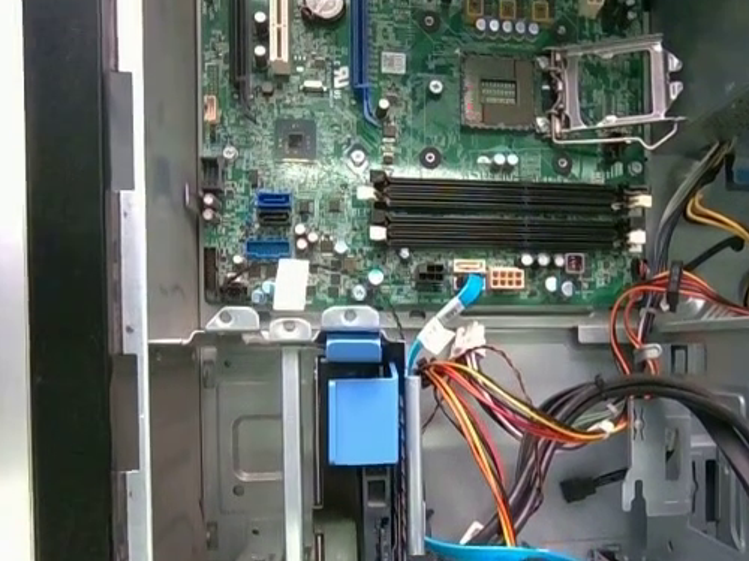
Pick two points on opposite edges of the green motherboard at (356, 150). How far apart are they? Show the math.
Actual size ≈ 24.0 cm
Opposite edges: (201, 150), (641, 150)
Size in the image = 641 − 201 = 440 px
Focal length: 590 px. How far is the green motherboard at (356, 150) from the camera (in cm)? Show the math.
Depth = focal length × actual size / size in the image = 590 × 24.0 / 440 = 32.2 cm
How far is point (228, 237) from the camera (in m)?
0.305
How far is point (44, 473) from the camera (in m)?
0.151
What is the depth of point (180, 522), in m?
0.266
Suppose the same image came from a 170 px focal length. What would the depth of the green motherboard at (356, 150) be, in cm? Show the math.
Depth = focal length × actual size / size in the image = 170 × 24.0 / 440 = 9.3 cm
